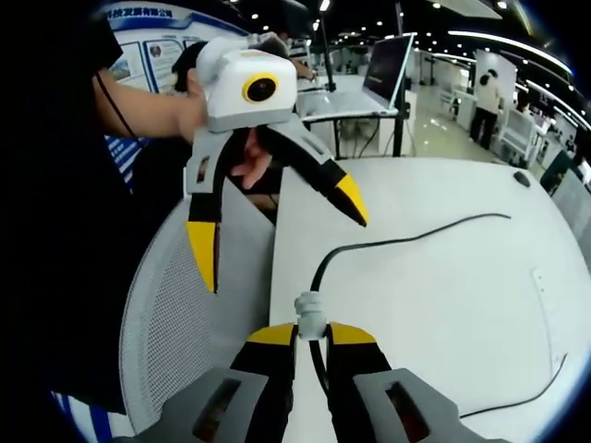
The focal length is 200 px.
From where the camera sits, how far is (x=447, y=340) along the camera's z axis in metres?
0.198

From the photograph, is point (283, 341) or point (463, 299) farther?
point (463, 299)

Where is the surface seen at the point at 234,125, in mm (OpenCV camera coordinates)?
(-58, -85, 137)

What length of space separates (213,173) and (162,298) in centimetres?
18.0

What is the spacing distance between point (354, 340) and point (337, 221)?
311mm

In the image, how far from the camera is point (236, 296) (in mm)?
282

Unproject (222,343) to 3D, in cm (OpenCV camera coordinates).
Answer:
(-11.9, 16.5, 22.8)

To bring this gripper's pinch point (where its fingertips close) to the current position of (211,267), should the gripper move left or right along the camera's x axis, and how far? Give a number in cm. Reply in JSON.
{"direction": "left", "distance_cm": 6.7}

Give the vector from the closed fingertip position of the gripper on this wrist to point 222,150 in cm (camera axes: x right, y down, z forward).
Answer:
(-7.0, -12.4, 1.1)

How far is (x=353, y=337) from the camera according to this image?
0.086m

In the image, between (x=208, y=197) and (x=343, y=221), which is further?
(x=343, y=221)

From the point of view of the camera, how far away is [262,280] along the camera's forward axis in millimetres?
337

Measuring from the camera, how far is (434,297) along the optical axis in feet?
0.816

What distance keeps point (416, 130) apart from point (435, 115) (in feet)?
4.298

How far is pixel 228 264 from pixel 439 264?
359 mm

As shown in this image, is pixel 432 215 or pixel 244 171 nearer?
pixel 244 171

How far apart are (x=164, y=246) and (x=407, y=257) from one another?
0.379 meters

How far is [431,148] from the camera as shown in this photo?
2.066 metres

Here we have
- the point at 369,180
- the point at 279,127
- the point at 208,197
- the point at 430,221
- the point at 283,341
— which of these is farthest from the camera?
the point at 369,180

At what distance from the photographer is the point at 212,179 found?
5.08 inches

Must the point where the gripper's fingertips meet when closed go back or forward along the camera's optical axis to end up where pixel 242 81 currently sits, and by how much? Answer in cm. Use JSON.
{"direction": "back", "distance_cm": 2.4}

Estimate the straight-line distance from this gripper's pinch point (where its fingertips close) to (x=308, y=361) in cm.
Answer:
15.3

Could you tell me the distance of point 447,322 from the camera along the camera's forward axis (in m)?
0.216

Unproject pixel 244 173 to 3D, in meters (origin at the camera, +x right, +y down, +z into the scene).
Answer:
(-0.065, -0.060, 0.196)

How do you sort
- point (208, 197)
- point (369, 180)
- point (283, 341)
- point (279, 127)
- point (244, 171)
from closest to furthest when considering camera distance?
point (283, 341)
point (208, 197)
point (279, 127)
point (244, 171)
point (369, 180)

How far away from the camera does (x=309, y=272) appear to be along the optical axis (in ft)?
1.043

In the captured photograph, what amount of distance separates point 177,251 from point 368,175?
45.1cm
